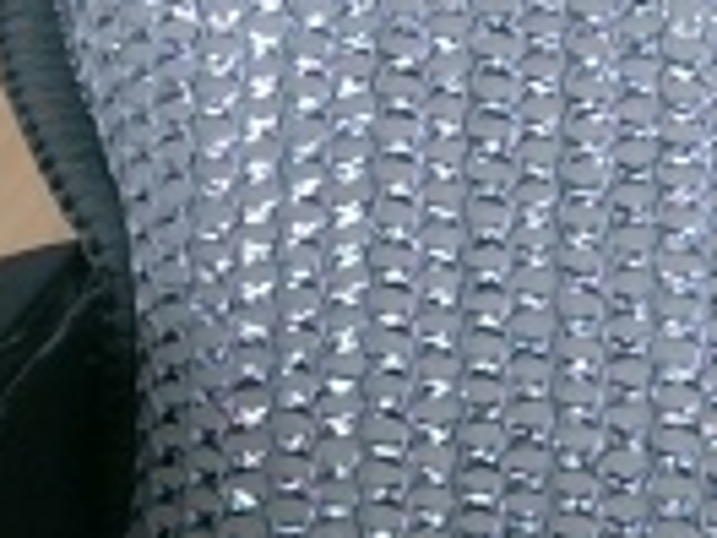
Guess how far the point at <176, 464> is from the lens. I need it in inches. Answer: Around 3 inches.
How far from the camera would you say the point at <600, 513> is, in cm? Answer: Around 8 centimetres.
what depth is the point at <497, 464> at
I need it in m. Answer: Around 0.08 metres.
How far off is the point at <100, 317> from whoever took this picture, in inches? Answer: Around 3 inches.
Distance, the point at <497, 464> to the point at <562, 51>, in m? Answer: Around 0.03 metres.
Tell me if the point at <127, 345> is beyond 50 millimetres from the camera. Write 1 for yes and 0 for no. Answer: 1
